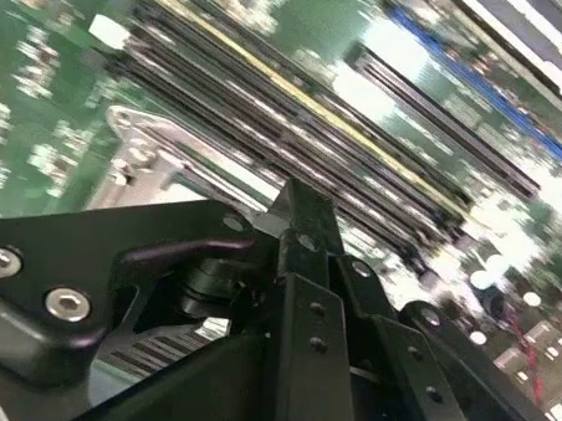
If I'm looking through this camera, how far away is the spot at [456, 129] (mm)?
186
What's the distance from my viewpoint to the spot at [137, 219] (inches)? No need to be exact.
4
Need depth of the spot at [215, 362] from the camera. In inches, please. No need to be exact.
3
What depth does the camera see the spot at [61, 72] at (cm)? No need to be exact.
18
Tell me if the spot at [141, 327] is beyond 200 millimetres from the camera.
no
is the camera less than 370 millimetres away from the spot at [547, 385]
yes
